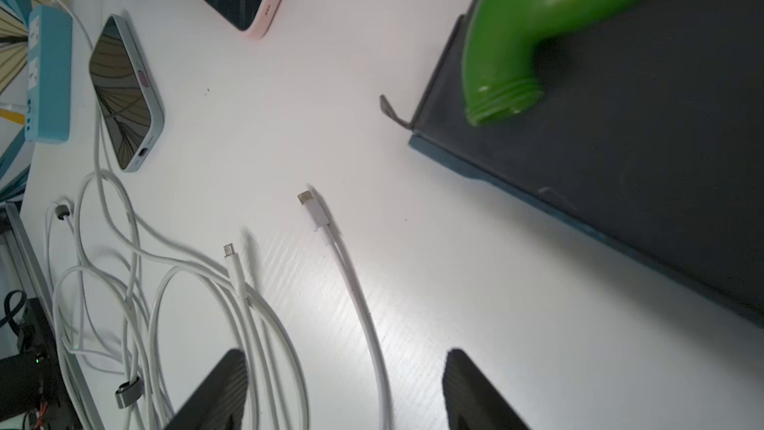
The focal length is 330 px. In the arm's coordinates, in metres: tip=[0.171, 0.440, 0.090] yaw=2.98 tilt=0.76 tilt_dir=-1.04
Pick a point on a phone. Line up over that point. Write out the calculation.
Phone: at (131, 111)
Going straight down, the gripper lands at: (429, 303)
Gap right in the picture ≈ -0.278 m
Gap up in the picture ≈ 0.126 m
Picture right, in the arm's axes = (cos(yaw), sin(yaw)) = (cos(2.98), sin(2.98)) = (-0.987, 0.161)
Picture up, in the arm's axes = (-sin(yaw), cos(yaw)) = (-0.161, -0.987)
Move = gap right * picture right + gap up * picture up = -0.278 * (-0.987, 0.161) + 0.126 * (-0.161, -0.987) = (0.254, -0.169) m
New position = tip + move = (0.171, 0.440) + (0.254, -0.169) = (0.425, 0.271) m
Distance to move = sqrt(0.254^2 + (-0.169)^2) = 0.305 m
Already lined up (within 0.02 m)? 0.305 >= 0.02, so no
